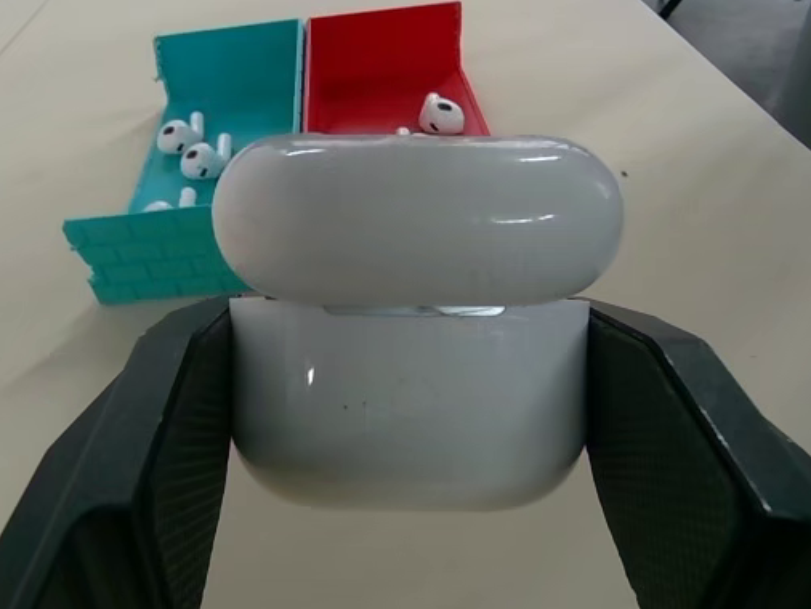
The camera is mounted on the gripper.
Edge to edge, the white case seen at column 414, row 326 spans 2.5 cm.
